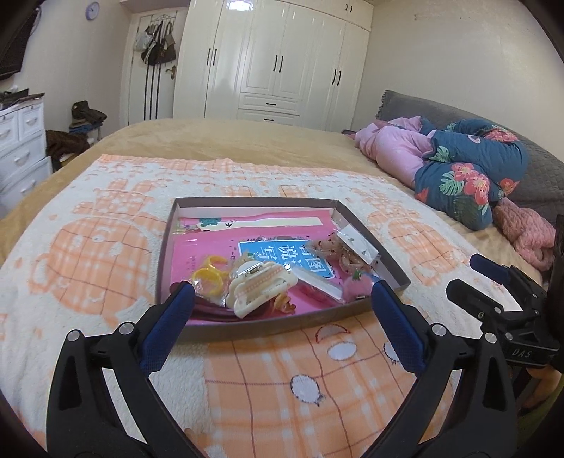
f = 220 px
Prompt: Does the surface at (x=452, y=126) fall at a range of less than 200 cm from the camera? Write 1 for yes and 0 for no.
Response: 1

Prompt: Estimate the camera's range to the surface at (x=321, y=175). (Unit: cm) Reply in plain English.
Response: From the lens, the surface at (x=321, y=175) is about 63.3 cm away.

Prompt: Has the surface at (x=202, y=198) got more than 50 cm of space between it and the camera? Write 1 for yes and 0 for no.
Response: 0

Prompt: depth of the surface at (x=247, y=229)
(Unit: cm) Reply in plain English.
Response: The surface at (x=247, y=229) appears at a camera distance of 34.4 cm.

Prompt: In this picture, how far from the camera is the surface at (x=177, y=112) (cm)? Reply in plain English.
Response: The surface at (x=177, y=112) has a depth from the camera of 213.2 cm.

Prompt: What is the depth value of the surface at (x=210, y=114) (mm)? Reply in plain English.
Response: In camera coordinates, the surface at (x=210, y=114) has a depth of 2272 mm.

